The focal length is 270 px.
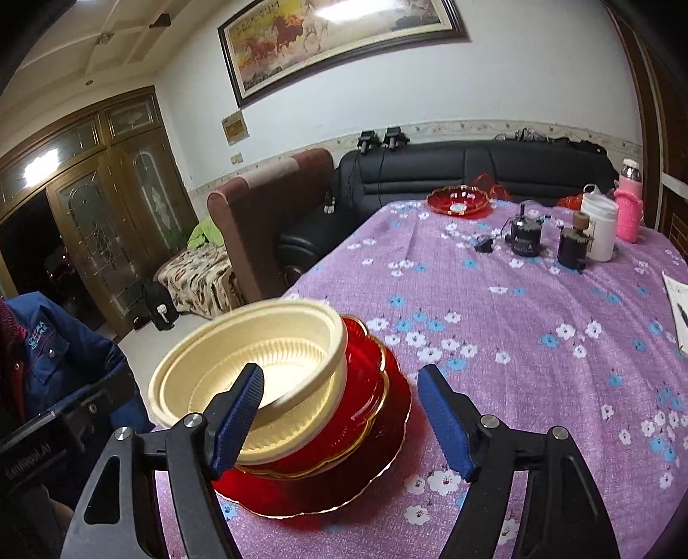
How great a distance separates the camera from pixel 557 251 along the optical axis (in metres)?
0.361

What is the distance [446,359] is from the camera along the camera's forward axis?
26.8 centimetres

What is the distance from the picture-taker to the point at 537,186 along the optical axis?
103.7 centimetres

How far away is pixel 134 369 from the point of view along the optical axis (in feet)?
5.508

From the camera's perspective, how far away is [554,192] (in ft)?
3.254

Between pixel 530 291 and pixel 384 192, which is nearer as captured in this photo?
pixel 530 291

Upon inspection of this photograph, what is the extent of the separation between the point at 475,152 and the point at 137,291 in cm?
335.4

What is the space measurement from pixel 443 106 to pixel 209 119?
222.5cm

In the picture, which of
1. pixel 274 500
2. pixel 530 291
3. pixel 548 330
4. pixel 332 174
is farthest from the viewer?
pixel 332 174

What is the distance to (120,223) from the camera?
6.790 feet

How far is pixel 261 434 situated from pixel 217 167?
117.17 inches

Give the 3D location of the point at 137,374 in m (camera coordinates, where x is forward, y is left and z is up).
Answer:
(1.603, 1.628, -0.629)

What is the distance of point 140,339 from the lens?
2031 mm

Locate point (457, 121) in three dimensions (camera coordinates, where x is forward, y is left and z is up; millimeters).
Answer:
(1258, -733, 1086)

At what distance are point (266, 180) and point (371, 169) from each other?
2.081 feet

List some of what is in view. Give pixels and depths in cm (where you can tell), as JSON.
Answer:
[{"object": "pink bottle", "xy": [628, 206]}, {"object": "white jar", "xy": [599, 228]}, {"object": "red plate", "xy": [335, 486], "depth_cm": 14.6}, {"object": "cream bowls", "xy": [237, 367]}]

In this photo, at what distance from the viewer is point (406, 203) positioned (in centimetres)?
68.8

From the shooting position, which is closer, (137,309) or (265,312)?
(265,312)
